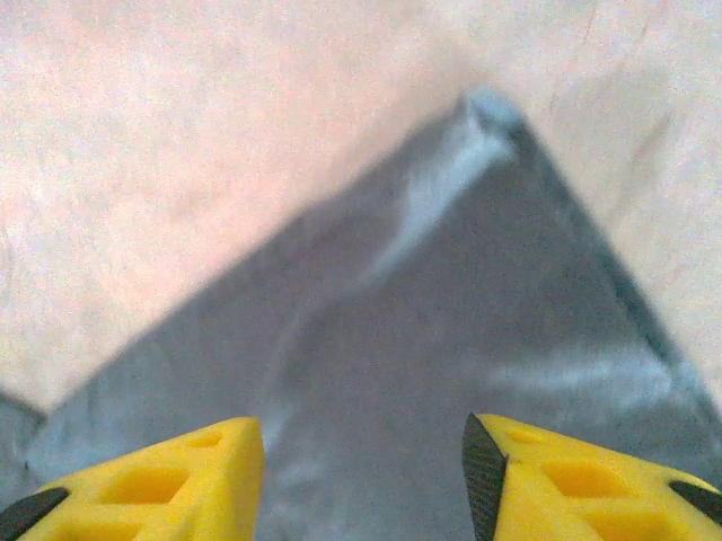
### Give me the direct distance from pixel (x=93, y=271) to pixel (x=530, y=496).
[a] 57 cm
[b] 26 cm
b

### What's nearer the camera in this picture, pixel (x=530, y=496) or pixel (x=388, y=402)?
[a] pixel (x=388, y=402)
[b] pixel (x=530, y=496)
b

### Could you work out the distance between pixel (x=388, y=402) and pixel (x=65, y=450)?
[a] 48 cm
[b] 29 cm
b

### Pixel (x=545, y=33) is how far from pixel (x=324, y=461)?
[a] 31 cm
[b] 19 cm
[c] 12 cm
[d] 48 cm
b

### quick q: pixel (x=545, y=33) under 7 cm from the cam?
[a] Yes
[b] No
b

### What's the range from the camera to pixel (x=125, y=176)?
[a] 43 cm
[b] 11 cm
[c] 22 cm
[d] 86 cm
c

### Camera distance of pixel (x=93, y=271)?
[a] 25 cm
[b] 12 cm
a

